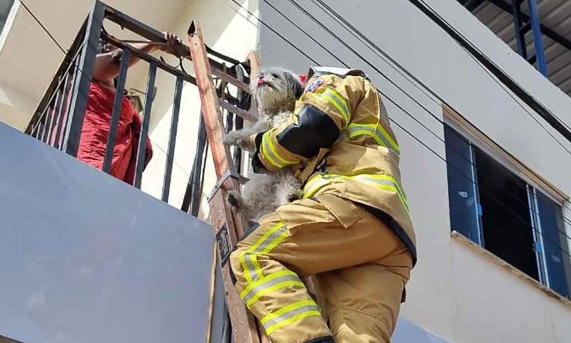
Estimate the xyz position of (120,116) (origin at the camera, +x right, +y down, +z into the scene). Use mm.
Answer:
(-901, -300, 4242)

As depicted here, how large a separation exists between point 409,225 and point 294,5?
7.78 feet

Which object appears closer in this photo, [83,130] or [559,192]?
[83,130]

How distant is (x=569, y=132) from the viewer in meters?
7.18

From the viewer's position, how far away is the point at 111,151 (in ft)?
11.4

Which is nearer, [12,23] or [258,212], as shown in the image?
[258,212]

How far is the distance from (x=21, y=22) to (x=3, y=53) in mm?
419

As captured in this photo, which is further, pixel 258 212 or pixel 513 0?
pixel 513 0

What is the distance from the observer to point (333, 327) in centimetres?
263

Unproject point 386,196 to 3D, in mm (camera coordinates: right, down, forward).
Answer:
(356, 90, 2734)

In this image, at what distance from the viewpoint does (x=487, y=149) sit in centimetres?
649

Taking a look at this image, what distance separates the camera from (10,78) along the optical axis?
6.48 meters

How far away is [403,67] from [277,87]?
2675 millimetres

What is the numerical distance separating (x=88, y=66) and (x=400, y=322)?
2.04 metres

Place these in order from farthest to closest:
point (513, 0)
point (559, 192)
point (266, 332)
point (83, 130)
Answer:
point (513, 0)
point (559, 192)
point (83, 130)
point (266, 332)

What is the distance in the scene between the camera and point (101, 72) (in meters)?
4.48

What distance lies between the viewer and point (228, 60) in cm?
430

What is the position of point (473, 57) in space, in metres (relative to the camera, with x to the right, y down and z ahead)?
(1.62, -0.98, 6.67)

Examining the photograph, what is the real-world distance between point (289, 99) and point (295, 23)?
160 cm

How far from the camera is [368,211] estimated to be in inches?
106

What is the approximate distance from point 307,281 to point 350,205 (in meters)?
0.35

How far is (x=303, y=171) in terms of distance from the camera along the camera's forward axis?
9.82ft

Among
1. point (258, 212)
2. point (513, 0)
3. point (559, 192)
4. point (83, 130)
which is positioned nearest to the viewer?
point (258, 212)
